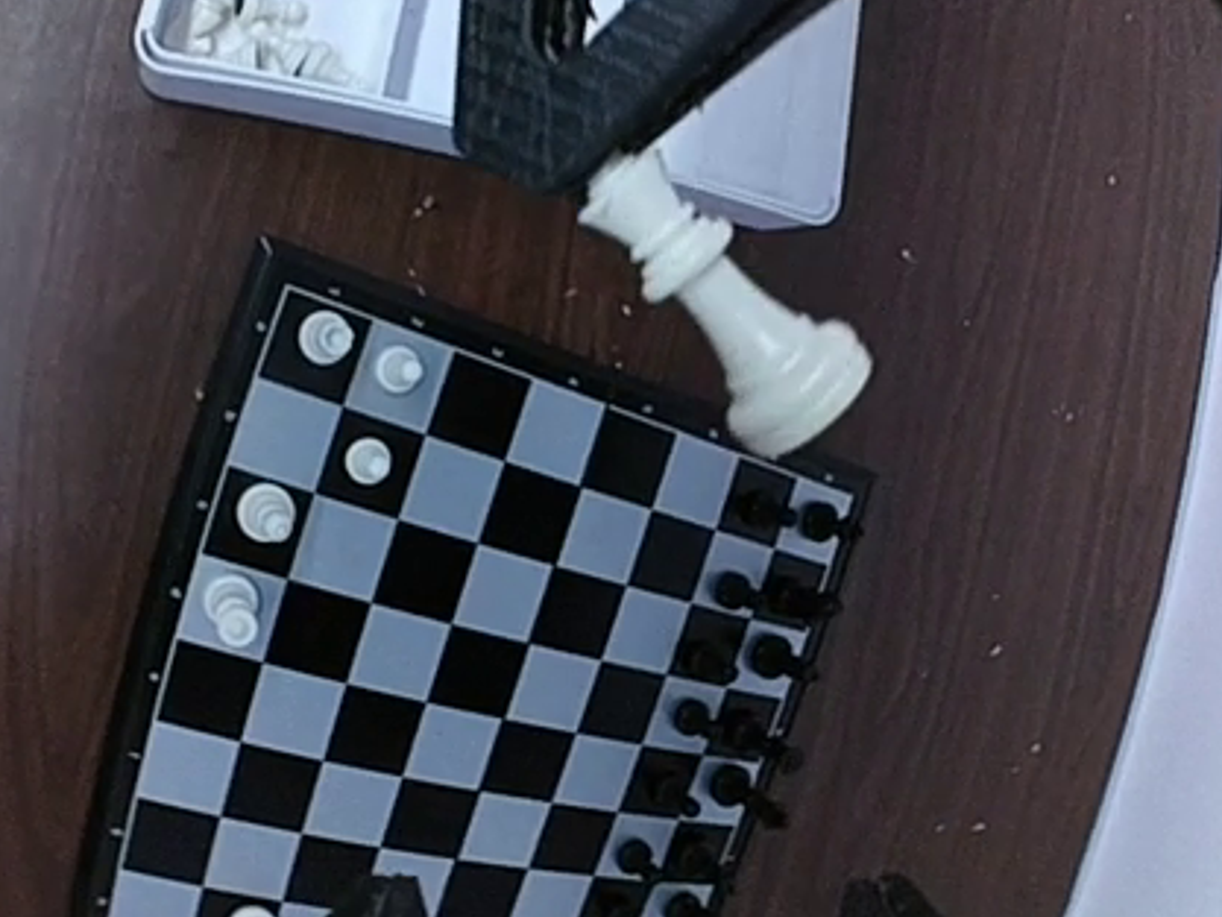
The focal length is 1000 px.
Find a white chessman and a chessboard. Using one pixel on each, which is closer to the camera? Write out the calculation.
White chessman: at (798, 370), depth ≈ 11.9 cm
Chessboard: at (479, 628), depth ≈ 36.0 cm
Depths: 11.9 < 36.0
Closer to the camera: white chessman
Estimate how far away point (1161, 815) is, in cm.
56.5
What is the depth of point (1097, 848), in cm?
59.0
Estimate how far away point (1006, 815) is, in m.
0.533
